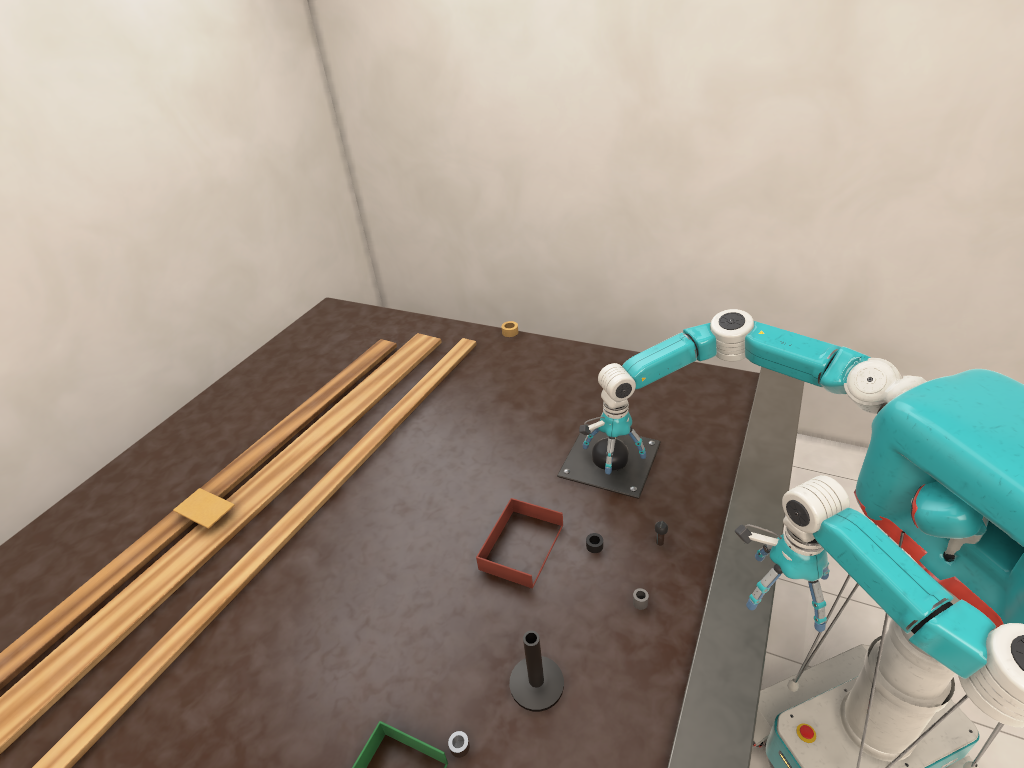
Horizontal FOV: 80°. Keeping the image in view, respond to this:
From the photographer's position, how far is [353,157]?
114.97 inches

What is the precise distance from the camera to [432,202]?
9.448 feet

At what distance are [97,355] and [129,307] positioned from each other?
0.634ft

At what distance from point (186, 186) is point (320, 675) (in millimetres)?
1840

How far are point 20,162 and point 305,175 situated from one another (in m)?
1.137

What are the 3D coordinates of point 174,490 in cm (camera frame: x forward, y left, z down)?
(160.9, 88.9, 28.0)

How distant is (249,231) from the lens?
8.232 ft

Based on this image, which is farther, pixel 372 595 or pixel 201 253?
pixel 201 253

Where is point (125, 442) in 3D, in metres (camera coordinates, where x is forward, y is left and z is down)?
(2.194, 1.388, 0.210)

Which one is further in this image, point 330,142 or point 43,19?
point 330,142

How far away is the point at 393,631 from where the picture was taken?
48.46 inches

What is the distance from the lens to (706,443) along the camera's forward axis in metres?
1.578

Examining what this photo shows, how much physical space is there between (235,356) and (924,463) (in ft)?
7.948

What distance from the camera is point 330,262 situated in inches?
117.44

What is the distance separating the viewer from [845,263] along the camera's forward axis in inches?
89.00

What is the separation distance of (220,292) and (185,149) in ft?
1.761

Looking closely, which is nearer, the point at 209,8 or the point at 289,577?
the point at 289,577

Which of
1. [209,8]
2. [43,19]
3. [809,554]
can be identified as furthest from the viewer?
[209,8]

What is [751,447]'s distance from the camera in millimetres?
1533

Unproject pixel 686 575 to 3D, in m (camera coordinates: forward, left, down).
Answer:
(1.275, -0.364, 0.400)

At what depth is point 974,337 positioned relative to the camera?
2222 mm

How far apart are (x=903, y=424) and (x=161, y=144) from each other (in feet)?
7.659

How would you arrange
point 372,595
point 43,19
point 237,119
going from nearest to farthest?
point 372,595 → point 43,19 → point 237,119
